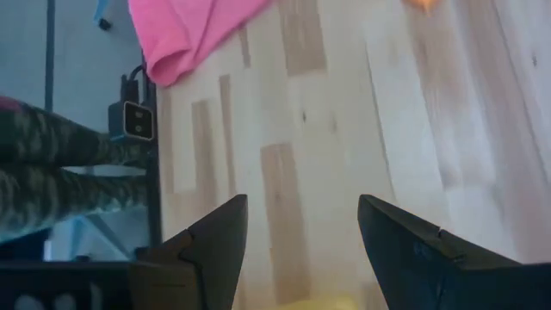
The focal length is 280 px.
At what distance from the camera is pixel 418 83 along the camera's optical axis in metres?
0.28

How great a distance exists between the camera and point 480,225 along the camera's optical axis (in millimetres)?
246

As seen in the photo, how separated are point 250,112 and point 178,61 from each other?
120mm

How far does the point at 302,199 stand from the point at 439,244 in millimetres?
236

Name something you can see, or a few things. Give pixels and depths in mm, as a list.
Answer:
- pink towel (198, 31): 361 mm

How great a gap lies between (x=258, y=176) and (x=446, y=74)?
0.22m

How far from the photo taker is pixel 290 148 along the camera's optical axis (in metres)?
0.31

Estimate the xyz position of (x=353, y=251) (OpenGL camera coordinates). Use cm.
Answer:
(7.6, -9.3, -27.6)

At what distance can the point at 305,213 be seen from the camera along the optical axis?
0.30m

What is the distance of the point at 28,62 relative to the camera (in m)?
1.65

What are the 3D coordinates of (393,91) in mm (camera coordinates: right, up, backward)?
(120, 67, -284)

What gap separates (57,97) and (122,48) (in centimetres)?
48.5

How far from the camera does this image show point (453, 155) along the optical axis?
0.852 feet

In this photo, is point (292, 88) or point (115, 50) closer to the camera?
point (292, 88)

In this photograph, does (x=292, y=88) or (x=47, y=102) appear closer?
(x=292, y=88)

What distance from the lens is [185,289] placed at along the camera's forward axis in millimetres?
52

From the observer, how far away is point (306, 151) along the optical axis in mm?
304

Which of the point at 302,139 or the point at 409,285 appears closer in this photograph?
the point at 409,285
